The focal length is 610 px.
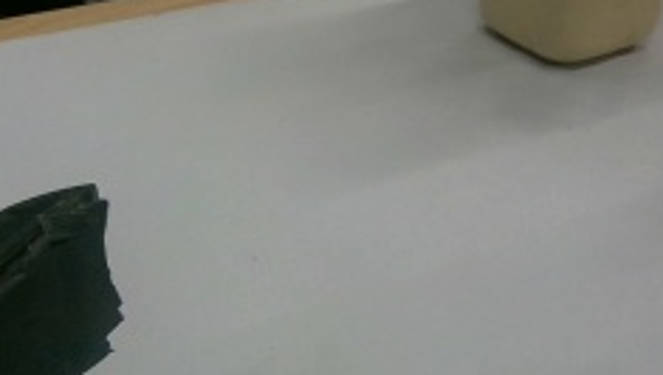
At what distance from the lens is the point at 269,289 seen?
0.212 metres

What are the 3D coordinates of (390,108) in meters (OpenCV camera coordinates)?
(0.030, -0.039, 0.304)

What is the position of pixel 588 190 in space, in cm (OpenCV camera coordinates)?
(10.6, 0.1, 24.8)

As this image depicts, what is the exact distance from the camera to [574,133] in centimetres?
28.3

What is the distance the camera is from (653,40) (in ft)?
1.175

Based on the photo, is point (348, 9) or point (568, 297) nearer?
point (568, 297)

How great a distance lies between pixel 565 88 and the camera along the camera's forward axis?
0.317m

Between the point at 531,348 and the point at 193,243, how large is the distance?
0.410ft

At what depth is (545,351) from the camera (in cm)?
18.7

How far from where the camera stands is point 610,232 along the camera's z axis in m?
0.228

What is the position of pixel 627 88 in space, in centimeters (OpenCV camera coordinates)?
(15.5, -5.2, 31.5)

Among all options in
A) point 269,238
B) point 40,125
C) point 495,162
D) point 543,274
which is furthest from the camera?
point 40,125

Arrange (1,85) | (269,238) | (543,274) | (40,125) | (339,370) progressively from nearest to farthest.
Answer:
(339,370) → (543,274) → (269,238) → (40,125) → (1,85)

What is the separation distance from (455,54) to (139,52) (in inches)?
7.29

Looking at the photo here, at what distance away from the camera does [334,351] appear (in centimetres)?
19.0

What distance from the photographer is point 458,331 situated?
19.4cm

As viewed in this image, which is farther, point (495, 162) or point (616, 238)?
point (495, 162)

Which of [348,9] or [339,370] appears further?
[348,9]

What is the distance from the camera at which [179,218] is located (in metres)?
0.243

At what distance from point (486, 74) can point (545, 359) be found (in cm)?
18.6

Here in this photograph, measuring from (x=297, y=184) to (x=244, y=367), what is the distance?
9.2 cm

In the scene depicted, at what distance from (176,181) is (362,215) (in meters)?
0.082
